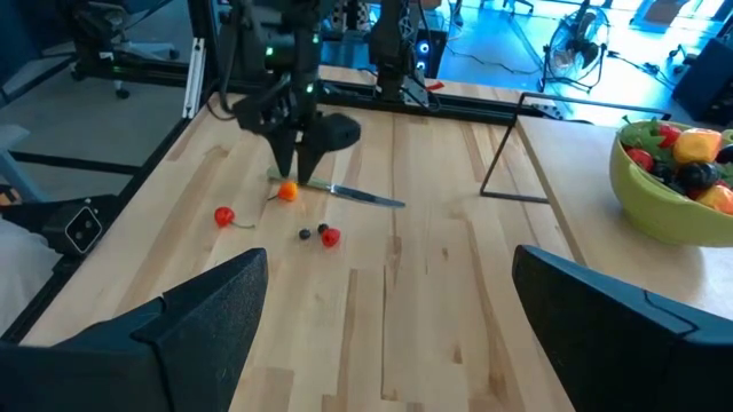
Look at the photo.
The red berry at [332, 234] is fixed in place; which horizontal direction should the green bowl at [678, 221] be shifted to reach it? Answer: left
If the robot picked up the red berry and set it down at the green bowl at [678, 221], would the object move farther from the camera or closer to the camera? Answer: closer
